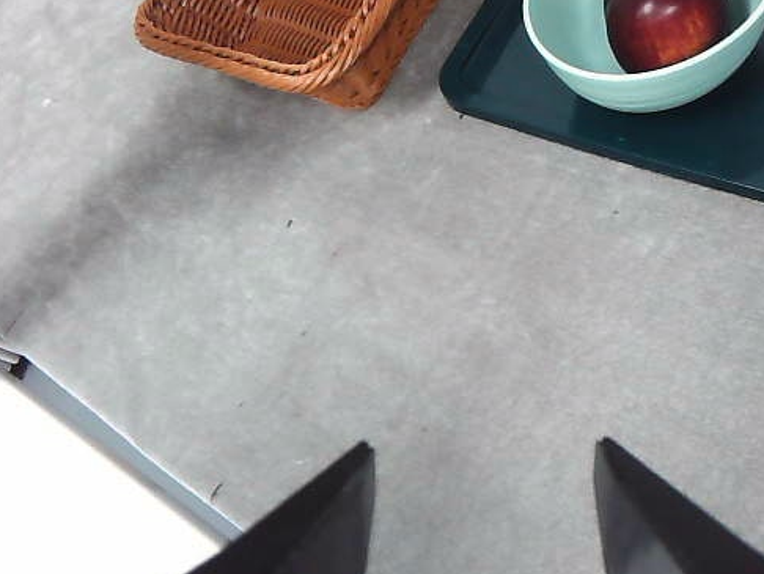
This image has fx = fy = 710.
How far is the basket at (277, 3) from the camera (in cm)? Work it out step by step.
Actual size ≈ 19.3 cm
Opposite edges: (137, 13), (428, 13)
Apparent size = 428 - 137 = 291 px
Distance = focal length × actual size / apparent size = 710 × 19.3 / 291 = 47.1 cm
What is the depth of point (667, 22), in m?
0.327
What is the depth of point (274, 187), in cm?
44.6
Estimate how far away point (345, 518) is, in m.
0.102
